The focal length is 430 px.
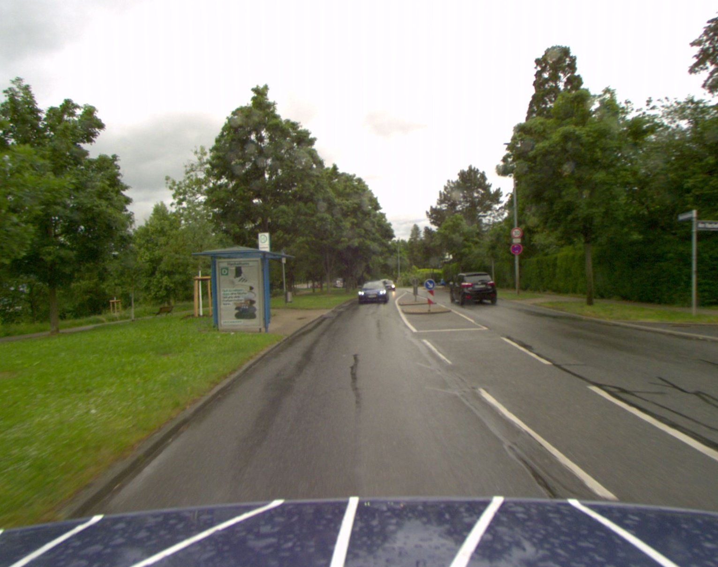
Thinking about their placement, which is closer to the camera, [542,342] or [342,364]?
[342,364]

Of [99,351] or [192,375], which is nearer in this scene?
[192,375]

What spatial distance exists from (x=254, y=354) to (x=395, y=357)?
117 inches

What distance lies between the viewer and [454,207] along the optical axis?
47.4 metres

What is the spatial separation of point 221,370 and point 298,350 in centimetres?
310

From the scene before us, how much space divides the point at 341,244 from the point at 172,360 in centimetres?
2991

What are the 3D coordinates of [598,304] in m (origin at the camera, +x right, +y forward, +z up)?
(9.58, 17.23, -0.85)

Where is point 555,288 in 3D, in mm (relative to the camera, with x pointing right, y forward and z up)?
(11363, 24828, -317)

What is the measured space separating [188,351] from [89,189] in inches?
517

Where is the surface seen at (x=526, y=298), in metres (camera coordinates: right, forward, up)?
(8.92, 22.82, -0.83)

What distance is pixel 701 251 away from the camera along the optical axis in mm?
13715

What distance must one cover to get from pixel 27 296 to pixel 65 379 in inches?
1096

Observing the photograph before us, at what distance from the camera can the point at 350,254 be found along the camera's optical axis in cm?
4794

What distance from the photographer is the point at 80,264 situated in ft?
60.5

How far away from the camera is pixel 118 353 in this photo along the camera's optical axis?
9.50m

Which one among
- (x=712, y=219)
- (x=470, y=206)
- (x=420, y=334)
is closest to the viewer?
(x=420, y=334)

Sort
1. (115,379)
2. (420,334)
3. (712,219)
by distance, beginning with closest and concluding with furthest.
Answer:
(115,379) < (420,334) < (712,219)

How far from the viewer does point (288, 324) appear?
15.5 m

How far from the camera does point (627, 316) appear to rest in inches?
534

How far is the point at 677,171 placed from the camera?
16.8 m

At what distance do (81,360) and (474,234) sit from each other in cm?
3367

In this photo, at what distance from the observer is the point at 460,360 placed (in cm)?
818

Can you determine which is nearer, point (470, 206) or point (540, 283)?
point (540, 283)
